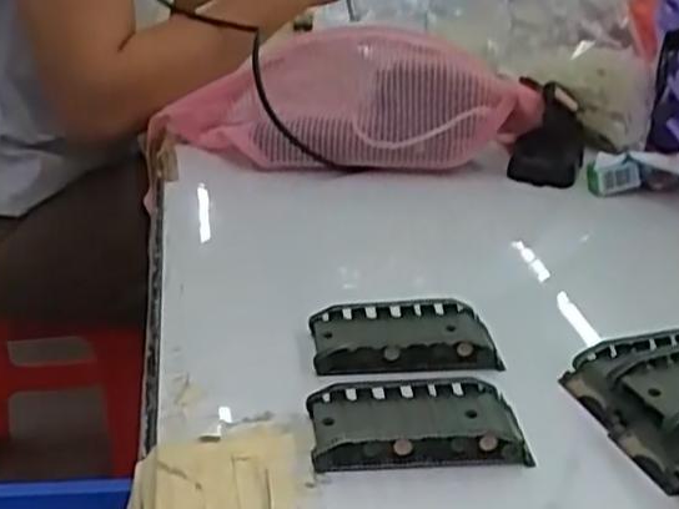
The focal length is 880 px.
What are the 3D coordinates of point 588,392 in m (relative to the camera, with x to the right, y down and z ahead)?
(0.123, 0.068, 0.439)

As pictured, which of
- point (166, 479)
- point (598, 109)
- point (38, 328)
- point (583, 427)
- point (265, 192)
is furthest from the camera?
point (38, 328)

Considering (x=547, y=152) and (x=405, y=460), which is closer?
(x=405, y=460)

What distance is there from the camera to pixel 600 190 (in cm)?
66.8

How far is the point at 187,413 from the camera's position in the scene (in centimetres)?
42.3

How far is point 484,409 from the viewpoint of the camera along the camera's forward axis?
416 mm

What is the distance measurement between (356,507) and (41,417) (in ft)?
4.360

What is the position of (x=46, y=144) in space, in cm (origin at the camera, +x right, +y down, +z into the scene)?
(-30.9, -11.7, 91.5)

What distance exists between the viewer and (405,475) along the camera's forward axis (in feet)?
1.280

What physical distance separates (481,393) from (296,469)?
0.098 metres

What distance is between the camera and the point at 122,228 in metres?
0.938

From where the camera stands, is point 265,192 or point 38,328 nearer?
point 265,192

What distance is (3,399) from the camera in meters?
1.339

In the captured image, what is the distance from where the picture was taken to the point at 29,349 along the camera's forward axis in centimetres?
139.6

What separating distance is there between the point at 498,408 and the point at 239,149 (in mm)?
367

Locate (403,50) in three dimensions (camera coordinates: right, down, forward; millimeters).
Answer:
(51, -162, 701)

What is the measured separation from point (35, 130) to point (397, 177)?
42.6 centimetres

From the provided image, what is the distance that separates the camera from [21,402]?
5.008 feet

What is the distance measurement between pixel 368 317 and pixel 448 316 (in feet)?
0.145

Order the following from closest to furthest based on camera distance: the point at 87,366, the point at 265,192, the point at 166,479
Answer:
1. the point at 166,479
2. the point at 265,192
3. the point at 87,366

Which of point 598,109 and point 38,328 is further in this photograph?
point 38,328

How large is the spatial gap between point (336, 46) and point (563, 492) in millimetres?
442

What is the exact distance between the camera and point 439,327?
1.577 feet
